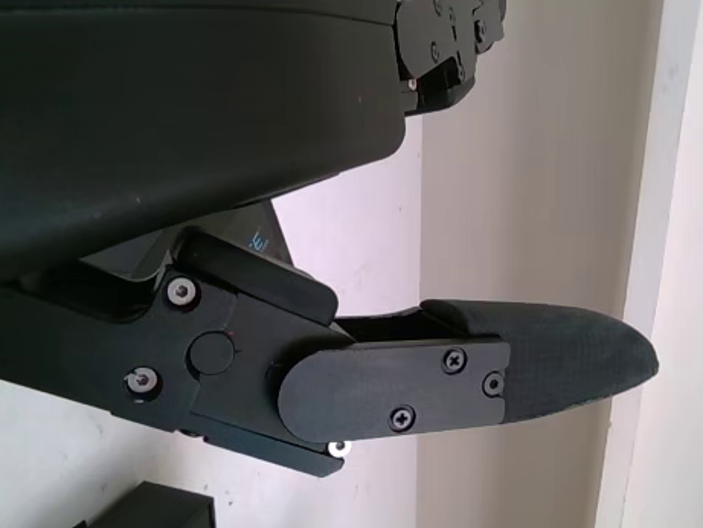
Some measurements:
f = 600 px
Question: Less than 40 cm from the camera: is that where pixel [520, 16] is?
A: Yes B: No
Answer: B: No

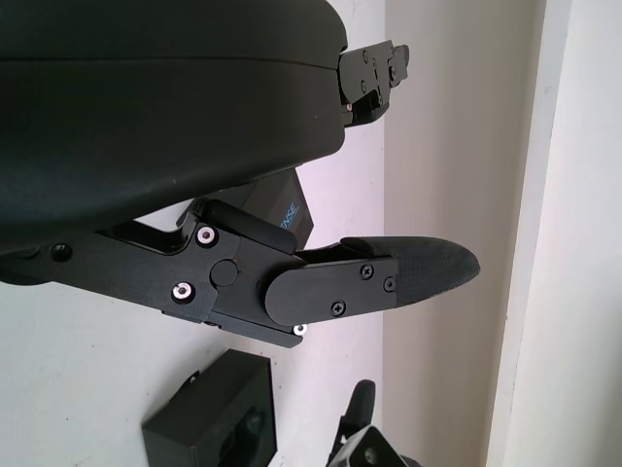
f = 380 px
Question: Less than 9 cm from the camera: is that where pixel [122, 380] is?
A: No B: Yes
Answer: A: No

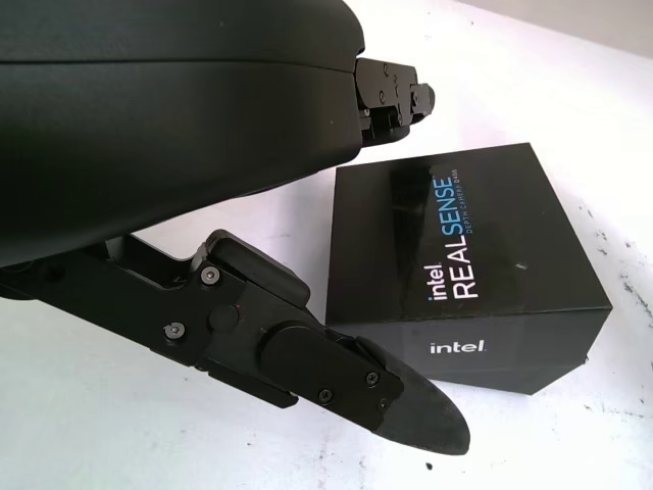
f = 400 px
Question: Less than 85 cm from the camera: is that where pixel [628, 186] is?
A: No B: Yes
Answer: B: Yes

